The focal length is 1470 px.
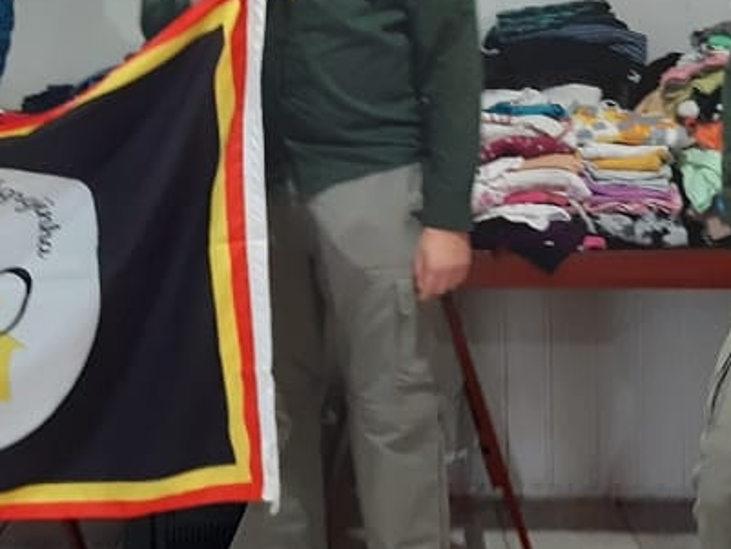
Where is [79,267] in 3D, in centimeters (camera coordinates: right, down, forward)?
(-45, -1, 232)

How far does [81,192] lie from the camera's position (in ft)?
7.59

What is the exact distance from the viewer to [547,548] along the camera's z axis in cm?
333

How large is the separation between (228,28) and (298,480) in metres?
0.81

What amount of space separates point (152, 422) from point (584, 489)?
160cm

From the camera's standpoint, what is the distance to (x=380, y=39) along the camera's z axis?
228 cm

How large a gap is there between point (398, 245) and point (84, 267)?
50cm

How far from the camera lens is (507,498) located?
3.12m

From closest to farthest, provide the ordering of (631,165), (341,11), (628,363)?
(341,11), (631,165), (628,363)

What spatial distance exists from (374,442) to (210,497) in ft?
0.91

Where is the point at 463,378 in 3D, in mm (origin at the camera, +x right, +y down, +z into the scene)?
(210, 222, 3239)

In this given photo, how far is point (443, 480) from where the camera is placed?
2460 mm

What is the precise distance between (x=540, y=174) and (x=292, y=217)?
0.75 meters

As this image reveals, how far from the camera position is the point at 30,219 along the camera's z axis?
2.33 metres

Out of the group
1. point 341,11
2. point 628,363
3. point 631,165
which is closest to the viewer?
point 341,11

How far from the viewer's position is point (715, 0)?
3469mm

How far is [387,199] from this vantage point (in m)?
2.31

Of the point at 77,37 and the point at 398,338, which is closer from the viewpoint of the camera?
the point at 398,338

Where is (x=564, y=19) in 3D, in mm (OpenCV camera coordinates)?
(444, -574, 3320)

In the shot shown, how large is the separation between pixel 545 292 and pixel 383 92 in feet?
4.55

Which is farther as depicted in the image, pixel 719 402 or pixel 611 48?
pixel 611 48

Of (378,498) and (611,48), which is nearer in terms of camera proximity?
(378,498)

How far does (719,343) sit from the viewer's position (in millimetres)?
3601
